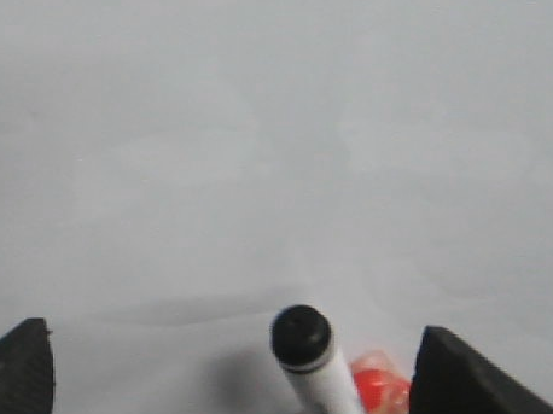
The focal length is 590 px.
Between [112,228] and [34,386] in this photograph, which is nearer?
[34,386]

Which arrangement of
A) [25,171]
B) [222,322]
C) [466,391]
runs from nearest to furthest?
[466,391] → [25,171] → [222,322]

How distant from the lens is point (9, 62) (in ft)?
0.47

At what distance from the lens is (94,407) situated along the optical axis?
0.16 meters

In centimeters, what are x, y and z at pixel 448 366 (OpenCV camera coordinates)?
(2.8, 2.6, 10.1)

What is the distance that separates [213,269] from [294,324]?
2.9 centimetres

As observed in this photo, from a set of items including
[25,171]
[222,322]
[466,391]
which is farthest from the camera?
[222,322]

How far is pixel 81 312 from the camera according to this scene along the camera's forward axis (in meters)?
0.15

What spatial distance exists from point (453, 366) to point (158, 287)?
8.3cm

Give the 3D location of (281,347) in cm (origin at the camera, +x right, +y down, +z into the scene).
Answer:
(0.1, 3.3, 14.3)

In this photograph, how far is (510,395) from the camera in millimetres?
91

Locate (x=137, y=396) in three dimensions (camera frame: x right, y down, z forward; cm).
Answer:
(-3.9, 5.3, 16.5)

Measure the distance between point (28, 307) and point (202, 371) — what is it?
0.05m

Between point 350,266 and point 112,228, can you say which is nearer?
point 112,228

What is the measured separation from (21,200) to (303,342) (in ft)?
0.25

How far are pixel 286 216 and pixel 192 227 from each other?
1.02 inches

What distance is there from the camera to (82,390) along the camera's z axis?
0.524 ft

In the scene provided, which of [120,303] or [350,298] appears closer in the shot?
[120,303]

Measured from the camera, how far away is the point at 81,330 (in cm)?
15.5

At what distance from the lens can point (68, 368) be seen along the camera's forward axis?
6.21 inches

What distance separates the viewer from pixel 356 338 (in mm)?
185

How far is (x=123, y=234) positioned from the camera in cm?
15.2

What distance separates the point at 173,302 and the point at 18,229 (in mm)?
44
